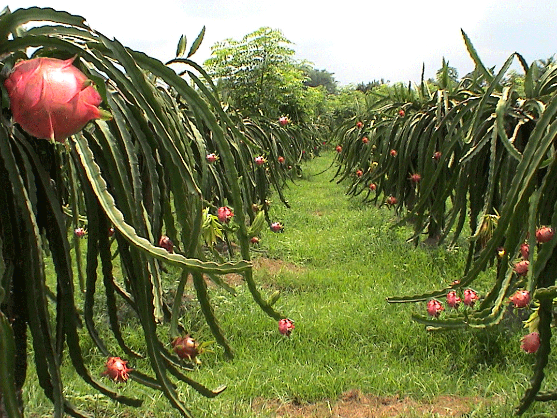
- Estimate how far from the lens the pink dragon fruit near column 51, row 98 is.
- Around 93.0 centimeters.
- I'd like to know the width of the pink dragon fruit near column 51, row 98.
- Around 9.4 centimeters.
